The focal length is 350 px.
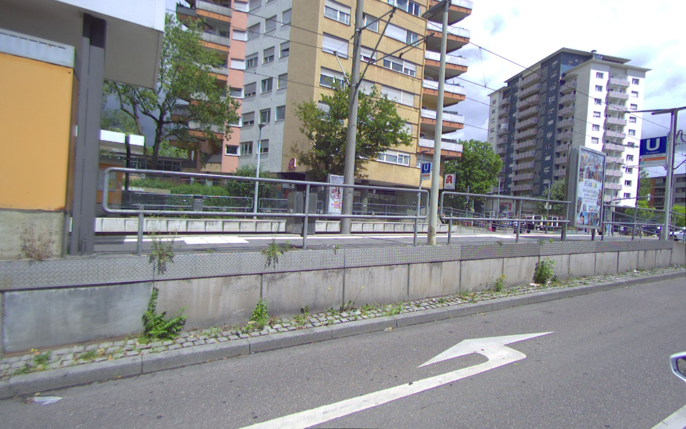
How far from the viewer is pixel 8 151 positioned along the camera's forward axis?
3199 millimetres

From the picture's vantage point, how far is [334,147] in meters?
25.3

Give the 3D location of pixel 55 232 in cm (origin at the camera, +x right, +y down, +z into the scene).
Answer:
(-283, 14, 344)

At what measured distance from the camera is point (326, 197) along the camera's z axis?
17.2 meters

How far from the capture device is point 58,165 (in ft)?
11.1

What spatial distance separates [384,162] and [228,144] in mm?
18370

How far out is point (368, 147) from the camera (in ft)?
86.4

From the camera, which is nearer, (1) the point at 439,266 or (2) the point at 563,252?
(1) the point at 439,266

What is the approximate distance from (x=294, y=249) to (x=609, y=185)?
9499 cm

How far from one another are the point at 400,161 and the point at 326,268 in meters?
30.0

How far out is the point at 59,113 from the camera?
337 centimetres

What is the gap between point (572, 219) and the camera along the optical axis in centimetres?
830

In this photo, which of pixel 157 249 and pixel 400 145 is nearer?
pixel 157 249

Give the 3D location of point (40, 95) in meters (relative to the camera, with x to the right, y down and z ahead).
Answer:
(-2.86, -1.10, 3.30)

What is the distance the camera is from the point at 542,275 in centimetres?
741

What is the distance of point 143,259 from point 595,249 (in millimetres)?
9860

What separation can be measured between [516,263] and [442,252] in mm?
2164

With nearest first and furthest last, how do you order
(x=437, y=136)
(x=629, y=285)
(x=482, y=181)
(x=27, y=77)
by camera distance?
(x=27, y=77) → (x=437, y=136) → (x=629, y=285) → (x=482, y=181)

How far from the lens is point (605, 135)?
261 ft

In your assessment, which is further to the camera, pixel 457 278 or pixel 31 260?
pixel 457 278

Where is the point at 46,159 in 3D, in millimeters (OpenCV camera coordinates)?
(-2843, -523, 3348)

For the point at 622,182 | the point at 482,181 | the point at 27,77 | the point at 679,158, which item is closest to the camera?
the point at 27,77

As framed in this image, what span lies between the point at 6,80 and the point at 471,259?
6560mm
